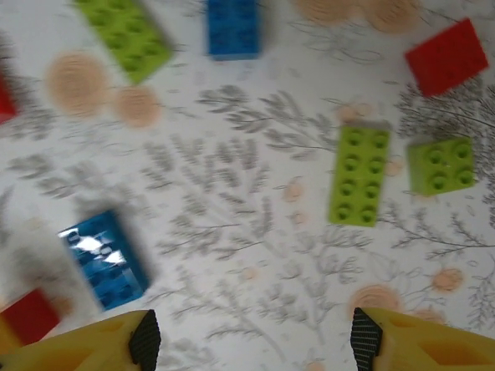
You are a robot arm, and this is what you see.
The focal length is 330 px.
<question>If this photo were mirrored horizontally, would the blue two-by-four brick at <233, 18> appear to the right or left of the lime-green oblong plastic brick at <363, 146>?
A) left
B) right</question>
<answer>B)</answer>
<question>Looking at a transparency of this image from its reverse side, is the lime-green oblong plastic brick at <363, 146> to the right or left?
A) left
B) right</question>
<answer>A)</answer>
